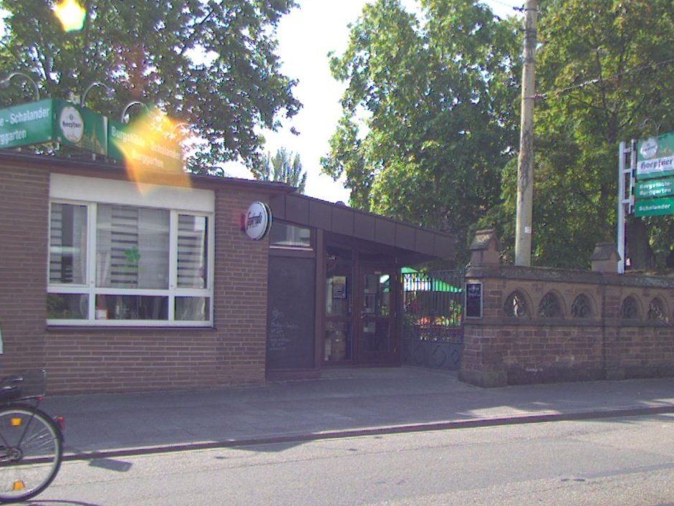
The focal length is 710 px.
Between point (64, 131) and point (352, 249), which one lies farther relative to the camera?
point (352, 249)

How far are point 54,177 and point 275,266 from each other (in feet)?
13.4

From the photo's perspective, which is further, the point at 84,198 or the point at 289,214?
the point at 289,214

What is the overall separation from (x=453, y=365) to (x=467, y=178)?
85.4 feet

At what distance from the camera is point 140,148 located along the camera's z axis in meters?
12.2

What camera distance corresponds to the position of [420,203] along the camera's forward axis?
4348 centimetres

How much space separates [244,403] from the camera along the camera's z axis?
32.5ft

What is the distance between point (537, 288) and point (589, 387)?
216 centimetres

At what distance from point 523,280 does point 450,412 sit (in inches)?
197

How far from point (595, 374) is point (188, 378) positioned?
8795mm

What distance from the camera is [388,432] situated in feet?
28.6

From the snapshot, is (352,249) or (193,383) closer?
(193,383)

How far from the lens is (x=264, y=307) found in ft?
41.5

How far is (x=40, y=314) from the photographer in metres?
5.51

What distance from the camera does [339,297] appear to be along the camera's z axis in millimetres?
16033

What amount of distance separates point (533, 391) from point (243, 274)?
5459 mm

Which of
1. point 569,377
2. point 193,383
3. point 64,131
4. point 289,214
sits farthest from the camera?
point 569,377

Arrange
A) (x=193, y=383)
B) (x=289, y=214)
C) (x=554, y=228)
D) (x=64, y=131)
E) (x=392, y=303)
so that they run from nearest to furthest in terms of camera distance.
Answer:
1. (x=64, y=131)
2. (x=193, y=383)
3. (x=289, y=214)
4. (x=392, y=303)
5. (x=554, y=228)

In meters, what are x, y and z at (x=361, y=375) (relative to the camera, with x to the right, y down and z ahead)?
(0.45, 2.22, 13.15)

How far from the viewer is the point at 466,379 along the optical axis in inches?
528

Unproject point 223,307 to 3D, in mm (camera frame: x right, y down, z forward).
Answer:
(-1938, 899, 11878)

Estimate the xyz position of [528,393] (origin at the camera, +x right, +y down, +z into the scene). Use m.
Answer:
(3.31, 2.35, 12.19)

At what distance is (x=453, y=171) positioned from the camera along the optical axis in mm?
38727
